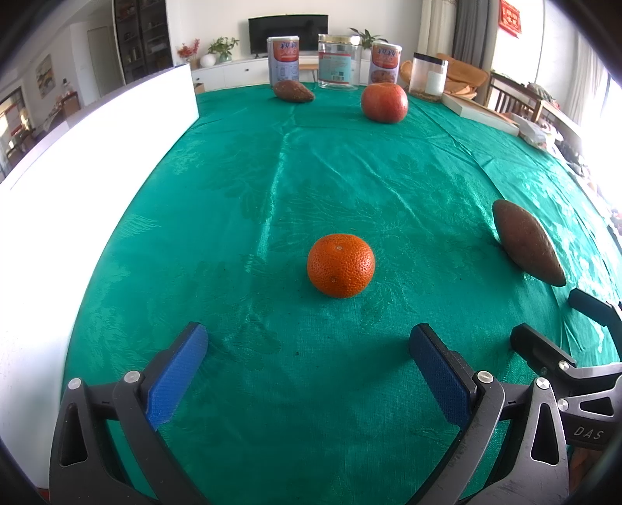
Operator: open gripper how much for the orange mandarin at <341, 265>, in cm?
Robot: 3.3 cm.
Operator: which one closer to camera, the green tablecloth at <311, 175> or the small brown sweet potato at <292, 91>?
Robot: The green tablecloth.
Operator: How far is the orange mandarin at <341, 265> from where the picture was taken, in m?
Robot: 0.109 m.
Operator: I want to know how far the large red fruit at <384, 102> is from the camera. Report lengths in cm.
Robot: 25.0 cm.
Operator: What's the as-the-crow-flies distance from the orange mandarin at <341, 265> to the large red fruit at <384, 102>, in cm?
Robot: 26.0 cm.
